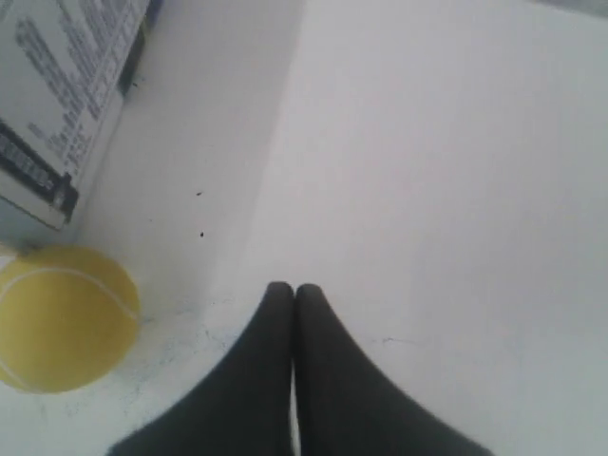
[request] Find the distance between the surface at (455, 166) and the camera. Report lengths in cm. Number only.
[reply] 25.6
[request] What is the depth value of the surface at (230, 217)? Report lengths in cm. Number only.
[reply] 23.8
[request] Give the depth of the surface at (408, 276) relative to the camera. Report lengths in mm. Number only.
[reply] 233
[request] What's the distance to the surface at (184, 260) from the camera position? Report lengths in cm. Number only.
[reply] 23.0
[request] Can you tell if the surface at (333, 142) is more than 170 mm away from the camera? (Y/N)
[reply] Y.
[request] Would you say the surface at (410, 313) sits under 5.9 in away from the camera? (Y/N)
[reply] N.
